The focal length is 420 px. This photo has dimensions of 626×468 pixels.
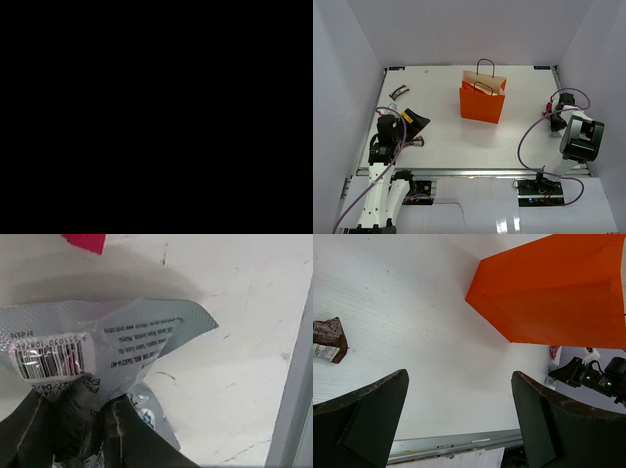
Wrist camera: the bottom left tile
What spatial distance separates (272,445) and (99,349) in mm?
125

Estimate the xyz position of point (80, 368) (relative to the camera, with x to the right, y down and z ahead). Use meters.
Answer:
(-0.021, 0.005, 0.117)

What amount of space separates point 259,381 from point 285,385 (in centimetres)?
1.4

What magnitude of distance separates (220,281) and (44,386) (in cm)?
6.9

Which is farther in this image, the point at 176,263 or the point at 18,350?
the point at 176,263

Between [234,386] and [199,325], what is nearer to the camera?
[199,325]

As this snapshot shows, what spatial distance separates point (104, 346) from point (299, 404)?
4.65 inches

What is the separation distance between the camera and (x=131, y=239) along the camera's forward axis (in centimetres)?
12.7

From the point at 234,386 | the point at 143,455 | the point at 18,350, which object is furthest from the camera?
the point at 234,386

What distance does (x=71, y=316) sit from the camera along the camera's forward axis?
0.120 m

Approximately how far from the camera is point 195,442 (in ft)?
0.625

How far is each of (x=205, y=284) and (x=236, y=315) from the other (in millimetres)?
19

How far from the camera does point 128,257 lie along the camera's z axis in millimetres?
131

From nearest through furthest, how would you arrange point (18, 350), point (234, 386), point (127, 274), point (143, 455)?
1. point (143, 455)
2. point (18, 350)
3. point (127, 274)
4. point (234, 386)

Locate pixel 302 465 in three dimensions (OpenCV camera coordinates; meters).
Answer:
(0.077, 0.061, 0.236)

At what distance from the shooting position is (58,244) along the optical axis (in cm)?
12.1

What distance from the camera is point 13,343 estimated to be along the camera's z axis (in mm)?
113

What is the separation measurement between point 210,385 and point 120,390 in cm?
5.6

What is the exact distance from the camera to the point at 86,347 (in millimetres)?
117

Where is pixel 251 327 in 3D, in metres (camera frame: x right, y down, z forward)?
(0.034, -0.009, 0.161)

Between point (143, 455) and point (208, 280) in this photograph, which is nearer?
point (143, 455)

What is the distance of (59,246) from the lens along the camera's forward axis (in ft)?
0.398

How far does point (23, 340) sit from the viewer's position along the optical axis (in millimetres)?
114
